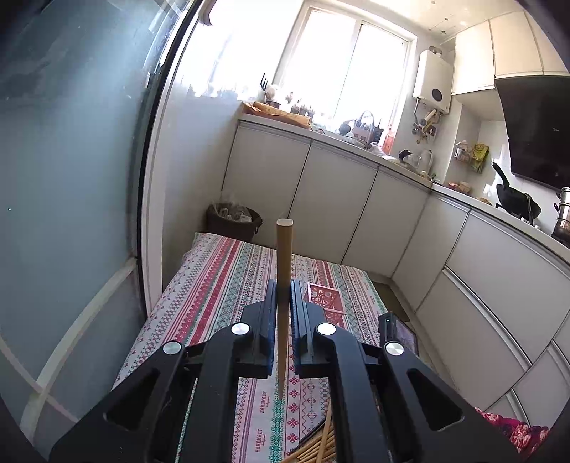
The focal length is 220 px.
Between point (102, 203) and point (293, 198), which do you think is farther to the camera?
point (293, 198)

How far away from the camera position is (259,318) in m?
0.087

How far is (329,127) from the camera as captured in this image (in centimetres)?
158.9

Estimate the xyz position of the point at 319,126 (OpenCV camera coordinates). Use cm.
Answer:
(26.9, -83.8, 157.7)

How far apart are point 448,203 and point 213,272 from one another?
1.192 m

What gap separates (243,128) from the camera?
1.044 meters

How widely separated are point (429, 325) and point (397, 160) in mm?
1008

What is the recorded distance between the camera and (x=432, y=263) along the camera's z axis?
0.999m

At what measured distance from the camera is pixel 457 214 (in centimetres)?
87.3

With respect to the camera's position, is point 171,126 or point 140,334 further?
point 140,334

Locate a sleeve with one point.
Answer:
(513,431)

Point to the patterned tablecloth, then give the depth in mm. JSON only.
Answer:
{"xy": [221, 285], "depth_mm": 497}

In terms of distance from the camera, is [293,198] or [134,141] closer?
[134,141]

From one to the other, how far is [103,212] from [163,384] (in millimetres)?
244

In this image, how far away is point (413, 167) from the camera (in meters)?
1.232

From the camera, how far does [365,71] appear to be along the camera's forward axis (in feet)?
4.700

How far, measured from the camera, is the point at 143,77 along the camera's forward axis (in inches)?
6.70

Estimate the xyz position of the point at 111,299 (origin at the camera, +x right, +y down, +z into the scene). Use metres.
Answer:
(-0.245, 0.094, 0.227)

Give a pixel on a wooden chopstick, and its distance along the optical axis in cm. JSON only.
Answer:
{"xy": [284, 256], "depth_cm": 10.3}

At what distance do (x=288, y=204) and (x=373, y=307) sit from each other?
0.756 metres

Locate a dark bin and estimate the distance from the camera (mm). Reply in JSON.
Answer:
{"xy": [232, 224], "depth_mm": 952}
